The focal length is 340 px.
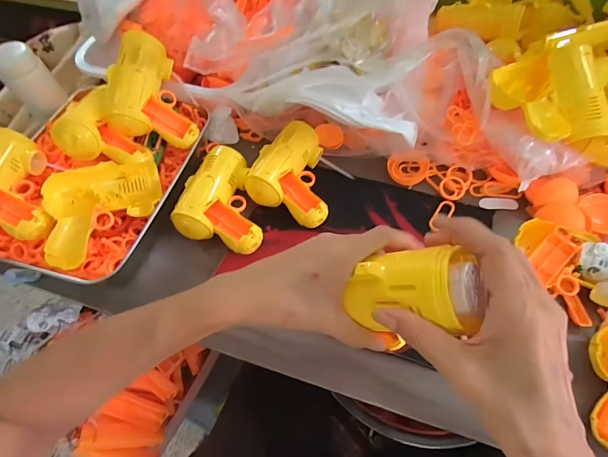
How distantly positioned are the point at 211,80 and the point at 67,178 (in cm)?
26.6

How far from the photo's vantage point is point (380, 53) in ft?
1.63

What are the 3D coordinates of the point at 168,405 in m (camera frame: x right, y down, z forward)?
(-0.216, 0.281, 0.550)

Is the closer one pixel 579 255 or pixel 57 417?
pixel 57 417

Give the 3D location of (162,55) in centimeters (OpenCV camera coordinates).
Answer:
(-19.9, -24.2, 48.5)

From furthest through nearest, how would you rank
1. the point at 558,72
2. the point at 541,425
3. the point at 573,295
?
the point at 558,72 → the point at 573,295 → the point at 541,425

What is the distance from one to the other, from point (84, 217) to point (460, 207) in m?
0.49

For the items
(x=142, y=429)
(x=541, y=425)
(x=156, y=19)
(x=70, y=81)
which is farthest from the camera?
(x=70, y=81)

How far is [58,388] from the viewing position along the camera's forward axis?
0.25 m

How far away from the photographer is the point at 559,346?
0.19m

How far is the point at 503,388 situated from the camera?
0.18 metres

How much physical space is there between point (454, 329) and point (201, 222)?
1.061ft

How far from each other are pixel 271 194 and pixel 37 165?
1.029 feet

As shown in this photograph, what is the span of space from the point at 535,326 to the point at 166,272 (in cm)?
40.8

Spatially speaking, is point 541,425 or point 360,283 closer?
point 541,425

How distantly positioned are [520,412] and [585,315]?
0.29m

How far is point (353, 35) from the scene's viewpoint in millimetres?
492

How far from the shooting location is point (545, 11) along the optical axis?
0.52 meters

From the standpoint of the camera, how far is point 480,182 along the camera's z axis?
491 mm

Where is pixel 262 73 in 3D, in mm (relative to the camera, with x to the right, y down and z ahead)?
(-59, -221, 492)

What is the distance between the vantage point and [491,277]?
192 mm

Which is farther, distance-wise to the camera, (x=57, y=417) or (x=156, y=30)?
(x=156, y=30)

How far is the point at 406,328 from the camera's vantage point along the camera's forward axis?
0.702ft
